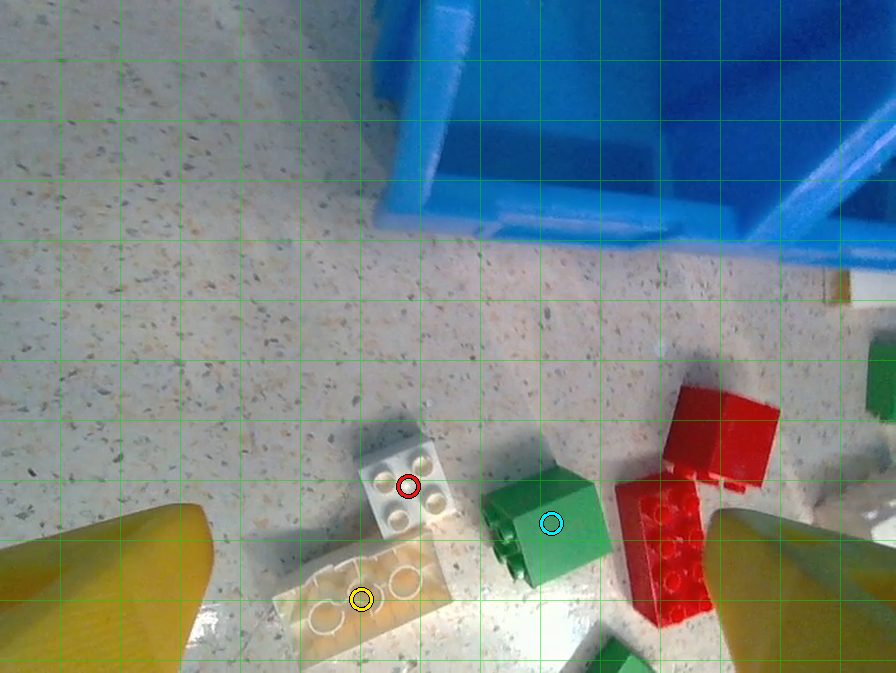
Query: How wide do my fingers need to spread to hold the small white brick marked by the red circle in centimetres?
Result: 3.1 centimetres
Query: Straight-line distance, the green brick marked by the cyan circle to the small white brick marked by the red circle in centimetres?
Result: 5.9 centimetres
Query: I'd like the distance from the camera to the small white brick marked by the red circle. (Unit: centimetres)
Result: 21.6 centimetres
